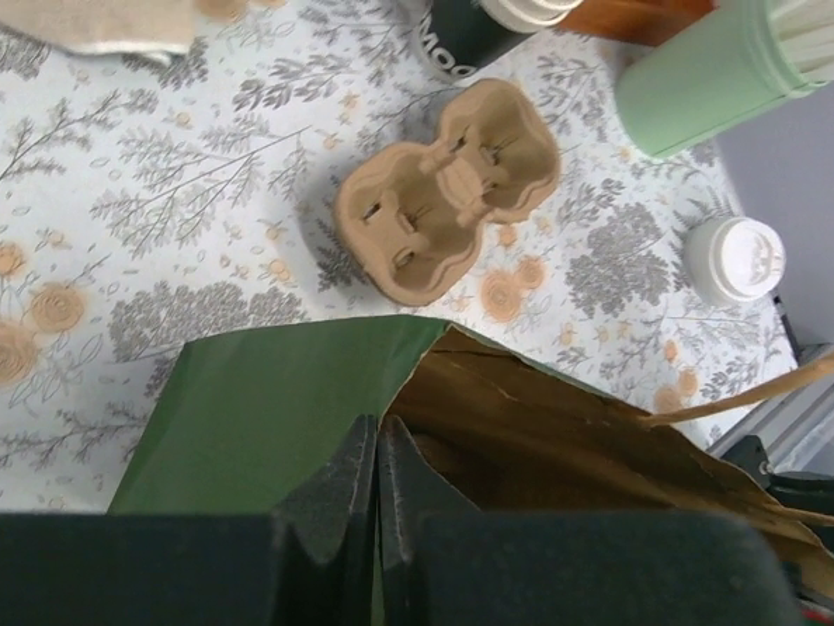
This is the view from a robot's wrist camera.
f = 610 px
true width of the takeout coffee @ (735, 260): 0.096 metres
